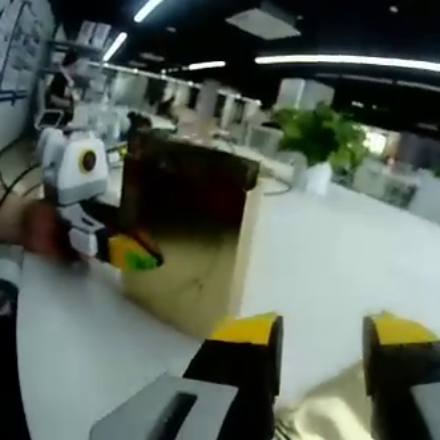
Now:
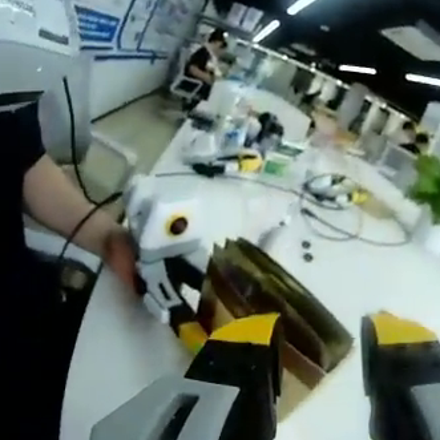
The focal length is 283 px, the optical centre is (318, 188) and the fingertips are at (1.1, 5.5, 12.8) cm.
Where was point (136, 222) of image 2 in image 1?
[50, 171]
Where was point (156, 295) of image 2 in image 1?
[80, 226]
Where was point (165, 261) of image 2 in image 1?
[81, 203]
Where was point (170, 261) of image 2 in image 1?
[86, 203]
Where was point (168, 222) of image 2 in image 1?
[80, 156]
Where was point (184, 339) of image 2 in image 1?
[114, 254]
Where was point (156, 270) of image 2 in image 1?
[75, 210]
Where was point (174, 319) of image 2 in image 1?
[102, 240]
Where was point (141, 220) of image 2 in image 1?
[55, 167]
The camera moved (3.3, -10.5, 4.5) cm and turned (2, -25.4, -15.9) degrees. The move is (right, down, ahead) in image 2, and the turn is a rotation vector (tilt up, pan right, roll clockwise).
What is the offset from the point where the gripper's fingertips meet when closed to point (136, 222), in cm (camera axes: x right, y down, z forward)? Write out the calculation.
In image 1: (50, 171)
Lens distortion: too large to triangulate
Estimated depth ~ 24.7 cm
Right of the camera ~ -18.8 cm
Down from the camera ~ 3.5 cm
From the fingertips = (right, down, depth) - fingertips = (-18.8, 3.5, 24.7) - (1.1, 5.5, 12.8) = (-19.9, -2.0, 11.9) cm
Would closing now pinch that exact spot? no
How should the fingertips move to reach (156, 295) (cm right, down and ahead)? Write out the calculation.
In image 1: (80, 226)
Lens distortion: too large to triangulate
Estimated depth ~ 22.0 cm
Right of the camera ~ -15.2 cm
Down from the camera ~ 10.1 cm
From the fingertips = (right, down, depth) - fingertips = (-15.2, 10.1, 22.0) - (1.1, 5.5, 12.8) = (-16.3, 4.6, 9.2) cm
Would closing now pinch that exact spot? no
